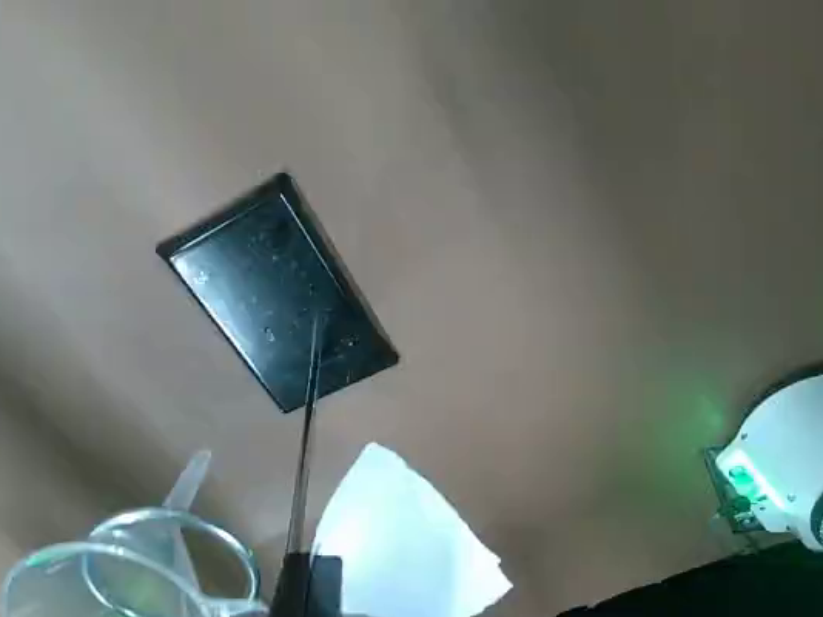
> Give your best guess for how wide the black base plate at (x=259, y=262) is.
12.7 centimeters
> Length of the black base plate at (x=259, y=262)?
20.1 centimeters
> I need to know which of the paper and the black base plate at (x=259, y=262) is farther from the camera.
the black base plate
